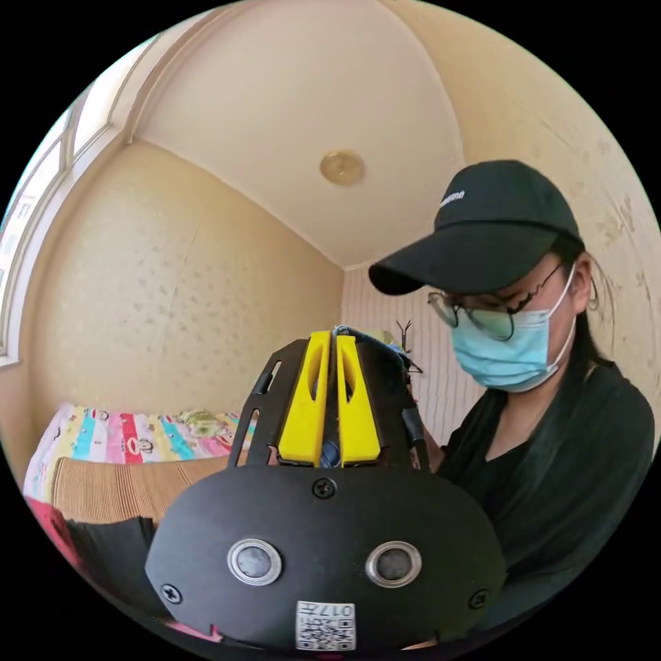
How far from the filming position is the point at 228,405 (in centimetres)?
204.0

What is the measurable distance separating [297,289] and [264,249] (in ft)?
2.653

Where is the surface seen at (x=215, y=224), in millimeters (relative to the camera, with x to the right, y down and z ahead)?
(-1439, -1394, 1881)

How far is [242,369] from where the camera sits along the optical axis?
2.230 metres

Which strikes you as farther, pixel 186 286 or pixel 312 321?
pixel 312 321

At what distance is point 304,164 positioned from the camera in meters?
1.749

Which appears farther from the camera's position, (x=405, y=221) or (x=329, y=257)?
(x=329, y=257)

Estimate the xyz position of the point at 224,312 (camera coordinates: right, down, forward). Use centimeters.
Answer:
(-127.7, -29.7, 205.4)

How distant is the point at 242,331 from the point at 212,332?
0.385 m

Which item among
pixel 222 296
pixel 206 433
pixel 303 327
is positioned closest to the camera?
pixel 206 433

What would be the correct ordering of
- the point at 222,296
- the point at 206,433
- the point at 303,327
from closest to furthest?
the point at 206,433 → the point at 222,296 → the point at 303,327

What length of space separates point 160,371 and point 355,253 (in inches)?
141.27

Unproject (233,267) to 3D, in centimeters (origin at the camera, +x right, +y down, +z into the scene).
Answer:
(-123.5, -87.6, 213.5)

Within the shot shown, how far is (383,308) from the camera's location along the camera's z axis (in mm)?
3464

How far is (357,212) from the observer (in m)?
2.509

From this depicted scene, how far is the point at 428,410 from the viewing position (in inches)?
110.05

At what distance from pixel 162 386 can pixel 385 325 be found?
335.6cm

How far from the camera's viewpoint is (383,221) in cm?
263.9

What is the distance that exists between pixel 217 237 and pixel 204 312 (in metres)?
0.940

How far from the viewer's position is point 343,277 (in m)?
3.989

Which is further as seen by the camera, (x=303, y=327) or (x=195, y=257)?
(x=303, y=327)

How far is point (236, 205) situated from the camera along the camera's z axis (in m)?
2.056

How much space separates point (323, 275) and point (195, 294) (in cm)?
225.4
